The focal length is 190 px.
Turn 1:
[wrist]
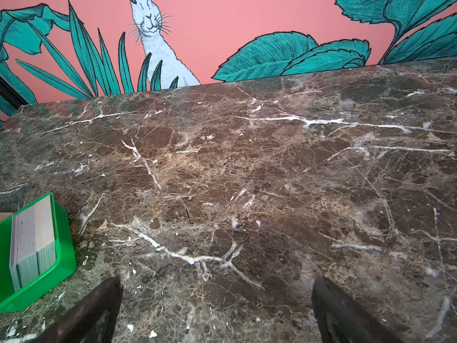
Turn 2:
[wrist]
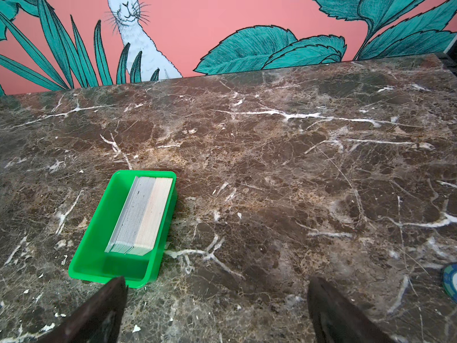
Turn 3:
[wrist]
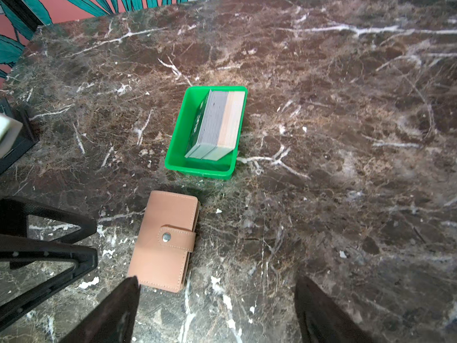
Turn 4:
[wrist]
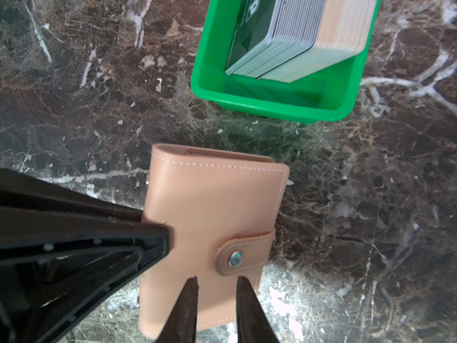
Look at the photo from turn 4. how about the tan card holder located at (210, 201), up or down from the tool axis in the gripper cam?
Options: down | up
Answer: up
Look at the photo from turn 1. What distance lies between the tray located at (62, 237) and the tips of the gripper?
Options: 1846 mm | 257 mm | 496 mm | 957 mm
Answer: 257 mm
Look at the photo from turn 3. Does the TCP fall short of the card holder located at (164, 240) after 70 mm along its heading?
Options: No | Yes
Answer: Yes
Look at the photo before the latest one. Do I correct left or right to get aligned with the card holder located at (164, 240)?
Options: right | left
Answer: left
